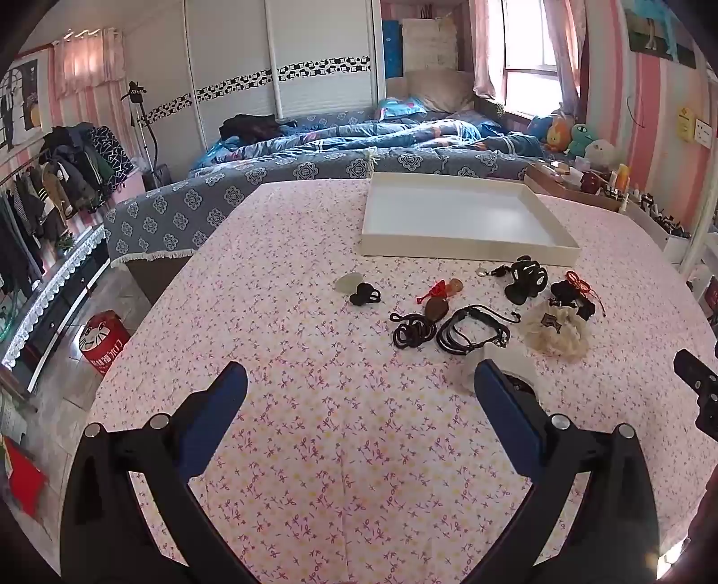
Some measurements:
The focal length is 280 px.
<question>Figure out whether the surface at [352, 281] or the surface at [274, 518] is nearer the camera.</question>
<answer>surface at [274, 518]</answer>
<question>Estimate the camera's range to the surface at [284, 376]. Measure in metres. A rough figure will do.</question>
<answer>0.24</answer>
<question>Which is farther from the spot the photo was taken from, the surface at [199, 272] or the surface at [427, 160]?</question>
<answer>surface at [427, 160]</answer>
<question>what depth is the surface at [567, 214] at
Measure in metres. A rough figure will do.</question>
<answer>0.46</answer>
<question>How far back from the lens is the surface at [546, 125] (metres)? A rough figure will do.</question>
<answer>1.14</answer>
